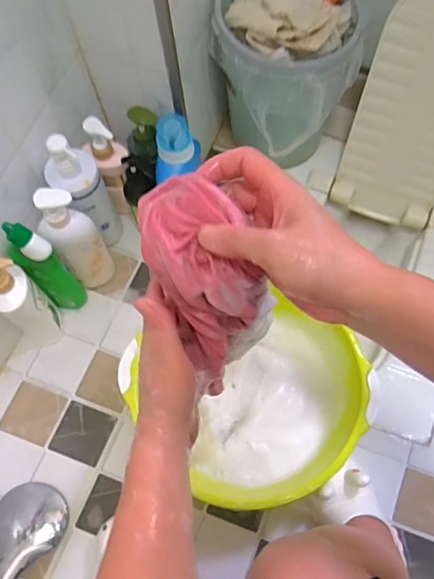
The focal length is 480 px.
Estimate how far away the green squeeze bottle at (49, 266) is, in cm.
80.3
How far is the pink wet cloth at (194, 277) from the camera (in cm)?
38.8
